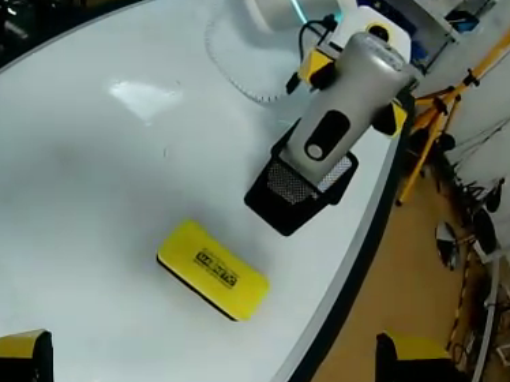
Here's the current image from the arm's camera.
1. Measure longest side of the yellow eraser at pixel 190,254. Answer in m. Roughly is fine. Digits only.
0.11
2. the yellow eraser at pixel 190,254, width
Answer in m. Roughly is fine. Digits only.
0.05
